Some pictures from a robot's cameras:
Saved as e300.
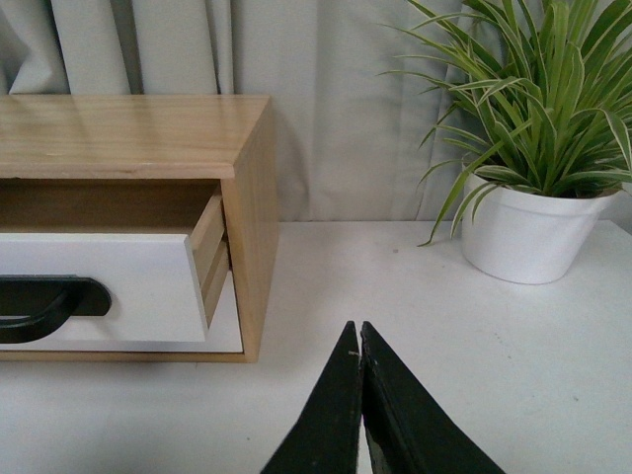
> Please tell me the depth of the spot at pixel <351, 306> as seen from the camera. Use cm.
47.4cm
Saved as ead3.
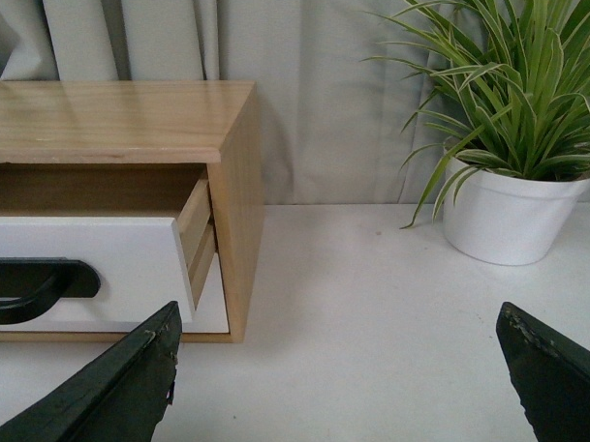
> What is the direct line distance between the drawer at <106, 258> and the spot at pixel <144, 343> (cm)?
16.9cm
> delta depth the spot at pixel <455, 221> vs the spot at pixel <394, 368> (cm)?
15.8cm
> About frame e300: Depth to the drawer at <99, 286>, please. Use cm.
22.9cm
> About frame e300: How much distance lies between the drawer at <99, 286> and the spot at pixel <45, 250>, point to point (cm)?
3.4cm
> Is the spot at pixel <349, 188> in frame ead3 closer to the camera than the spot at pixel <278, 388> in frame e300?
No
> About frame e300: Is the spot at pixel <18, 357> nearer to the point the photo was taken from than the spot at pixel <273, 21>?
Yes
